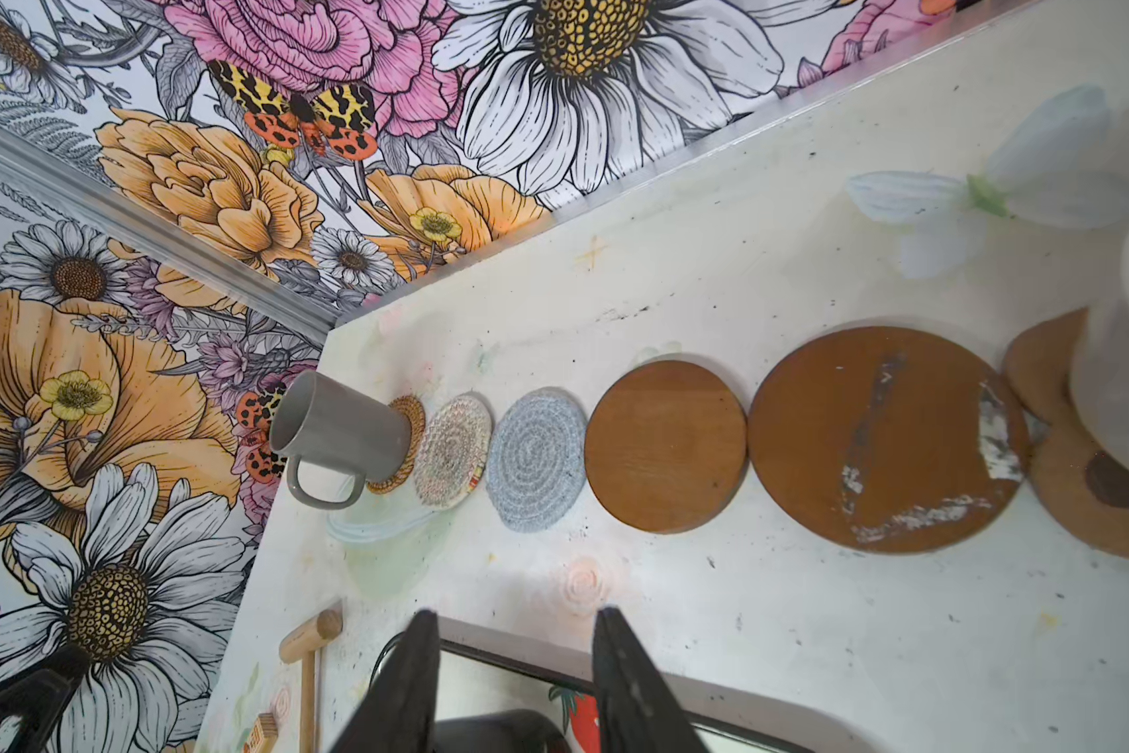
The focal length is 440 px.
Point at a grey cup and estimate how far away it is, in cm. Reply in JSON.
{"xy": [335, 428], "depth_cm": 41.7}
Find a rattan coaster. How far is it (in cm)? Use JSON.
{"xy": [445, 475], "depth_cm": 42.3}
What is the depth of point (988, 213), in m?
0.236
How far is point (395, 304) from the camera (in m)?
0.639
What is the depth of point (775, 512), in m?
0.246
